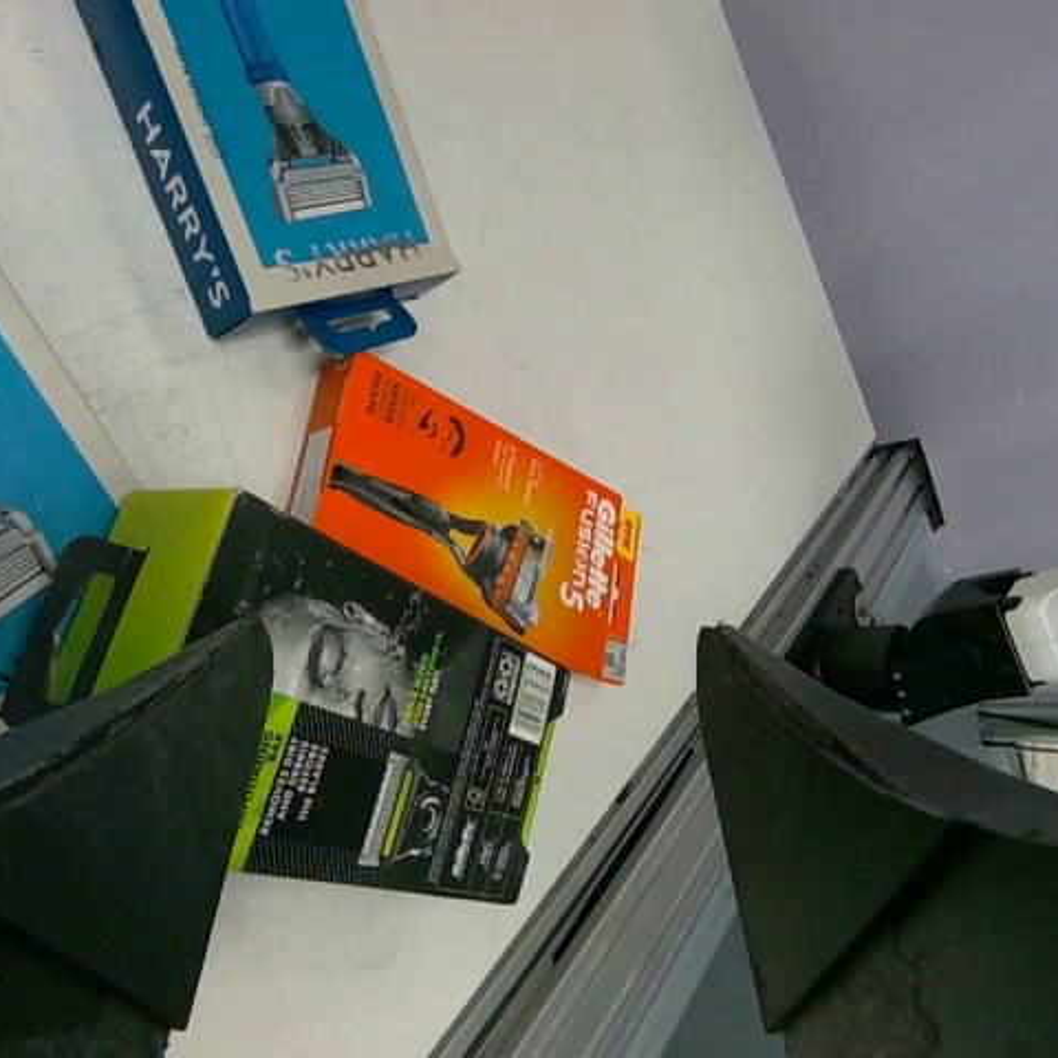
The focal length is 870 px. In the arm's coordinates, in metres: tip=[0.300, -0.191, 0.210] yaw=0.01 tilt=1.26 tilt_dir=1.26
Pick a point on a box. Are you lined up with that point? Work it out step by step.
Box: pixel (411, 479)
Where the gripper would land if it went straight down: (92, 689)
Gap right in the picture ≈ 0.108 m
Gap up in the picture ≈ 0.093 m
Picture right, in the arm's axes = (cos(yaw), sin(yaw)) = (cos(0.01), sin(0.01)) = (1.000, 0.010)
Picture up, in the arm's axes = (-sin(yaw), cos(yaw)) = (-0.010, 1.000)
Move = gap right × picture right + gap up × picture up = 0.108 × (1.000, 0.010) + 0.093 × (-0.010, 1.000) = (0.107, 0.094) m
New position = tip + move = (0.300, -0.191) + (0.107, 0.094) = (0.407, -0.097) m
Length of the move = √(0.107² + 0.094²) = 0.142 m
Lined up (within 0.02 m)? 0.142 ≥ 0.02, so no
